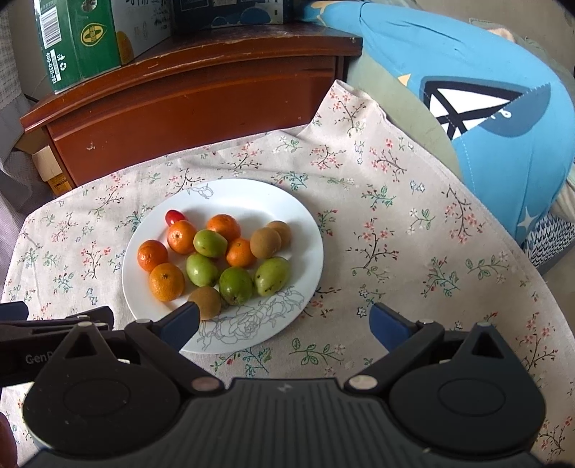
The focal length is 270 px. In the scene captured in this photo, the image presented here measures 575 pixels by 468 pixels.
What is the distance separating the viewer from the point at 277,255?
0.259 metres

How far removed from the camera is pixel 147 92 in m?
0.271

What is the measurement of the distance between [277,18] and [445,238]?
47.3 cm

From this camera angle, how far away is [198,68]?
0.269 m

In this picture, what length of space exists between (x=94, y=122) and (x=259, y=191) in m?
0.255

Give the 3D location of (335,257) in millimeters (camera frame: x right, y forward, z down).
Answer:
(51, 265, 15)

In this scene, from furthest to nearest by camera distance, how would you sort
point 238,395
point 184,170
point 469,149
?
point 184,170 → point 469,149 → point 238,395

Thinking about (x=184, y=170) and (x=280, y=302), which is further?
(x=184, y=170)

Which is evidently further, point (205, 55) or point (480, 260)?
point (205, 55)

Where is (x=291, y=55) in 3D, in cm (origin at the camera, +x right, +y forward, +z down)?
(0.9, 28.1, -23.7)

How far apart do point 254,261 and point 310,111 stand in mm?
260

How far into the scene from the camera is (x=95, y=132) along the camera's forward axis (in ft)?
0.924

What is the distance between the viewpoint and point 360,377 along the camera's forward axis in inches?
2.32

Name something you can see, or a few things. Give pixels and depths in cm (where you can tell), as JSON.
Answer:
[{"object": "blue cushion", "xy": [503, 126]}, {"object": "white plate", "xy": [251, 196], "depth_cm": 30.4}]

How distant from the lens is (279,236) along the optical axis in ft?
0.777

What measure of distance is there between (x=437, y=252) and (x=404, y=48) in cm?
22.4

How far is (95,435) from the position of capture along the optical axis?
0.032 m

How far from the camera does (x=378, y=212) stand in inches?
11.80
